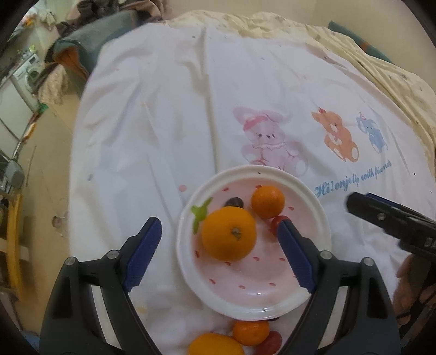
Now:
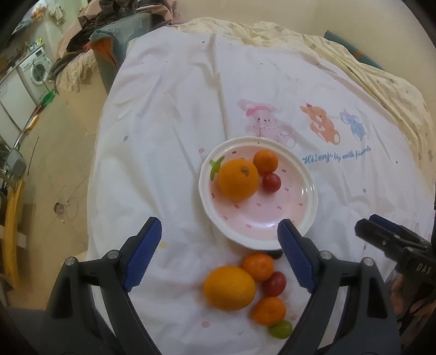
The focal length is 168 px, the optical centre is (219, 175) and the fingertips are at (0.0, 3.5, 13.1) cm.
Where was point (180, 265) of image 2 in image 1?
[163, 330]
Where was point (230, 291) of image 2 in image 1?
out of view
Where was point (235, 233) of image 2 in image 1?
[225, 302]
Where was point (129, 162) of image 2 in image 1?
[96, 208]
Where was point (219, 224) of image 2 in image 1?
[203, 295]
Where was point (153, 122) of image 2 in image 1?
[124, 149]
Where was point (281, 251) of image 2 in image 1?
[277, 317]
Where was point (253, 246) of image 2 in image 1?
[244, 318]
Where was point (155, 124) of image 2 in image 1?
[126, 152]
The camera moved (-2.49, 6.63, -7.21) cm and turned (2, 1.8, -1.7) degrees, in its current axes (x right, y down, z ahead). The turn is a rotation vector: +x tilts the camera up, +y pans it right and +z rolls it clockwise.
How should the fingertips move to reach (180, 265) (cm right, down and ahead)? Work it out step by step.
Match in image 1: (163, 330)
Lens distortion: too large to triangulate
Depth by eye ≈ 19.1 cm
Right of the camera ≈ -5.0 cm
Down from the camera ≈ 11.7 cm
Offset = (right, down, depth) - fingertips = (-5.0, 11.7, 19.1) - (0.0, 3.5, 13.1) = (-5.0, 8.2, 6.0) cm
Is that point where the fingertips would close? no
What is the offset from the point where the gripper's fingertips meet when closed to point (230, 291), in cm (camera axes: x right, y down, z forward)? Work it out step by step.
Match in image 1: out of view, so can't triangulate
Depth by eye ≈ 15.0 cm
Right of the camera ≈ 1.2 cm
Down from the camera ≈ 12.6 cm
Offset = (right, down, depth) - fingertips = (1.2, 12.6, 15.0) - (0.0, 3.5, 13.1) = (1.2, 9.1, 1.9) cm
Is that point where the fingertips would close? no
